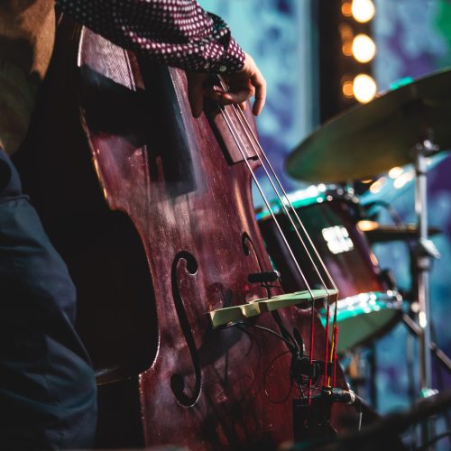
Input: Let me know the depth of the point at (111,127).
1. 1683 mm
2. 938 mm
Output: 1. 1683 mm
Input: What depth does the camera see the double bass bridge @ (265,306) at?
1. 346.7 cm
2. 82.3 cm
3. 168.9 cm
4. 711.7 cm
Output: 3. 168.9 cm
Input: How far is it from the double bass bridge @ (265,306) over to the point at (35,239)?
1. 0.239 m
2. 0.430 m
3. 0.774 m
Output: 2. 0.430 m
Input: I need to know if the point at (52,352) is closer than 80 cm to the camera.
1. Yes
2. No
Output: 2. No
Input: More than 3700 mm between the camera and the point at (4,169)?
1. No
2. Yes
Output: 1. No
